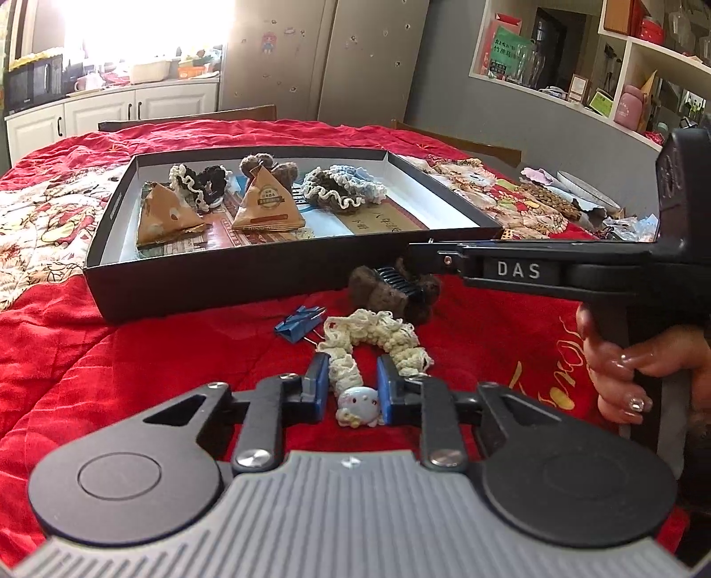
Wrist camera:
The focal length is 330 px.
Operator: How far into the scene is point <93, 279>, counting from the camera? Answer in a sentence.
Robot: I'd estimate 141 mm.
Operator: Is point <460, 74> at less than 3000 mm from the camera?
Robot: yes
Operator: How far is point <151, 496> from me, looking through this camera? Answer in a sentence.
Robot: That's 42 mm.
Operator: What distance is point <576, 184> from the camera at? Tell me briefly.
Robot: Looks like 744 mm.
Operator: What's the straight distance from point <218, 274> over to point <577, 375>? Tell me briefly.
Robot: 248 mm
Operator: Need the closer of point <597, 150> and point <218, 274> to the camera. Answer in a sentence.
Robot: Point <218, 274> is closer.
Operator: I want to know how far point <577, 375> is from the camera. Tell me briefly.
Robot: Around 189 mm.
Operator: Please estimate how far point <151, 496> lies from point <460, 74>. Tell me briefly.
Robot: Approximately 1620 mm.
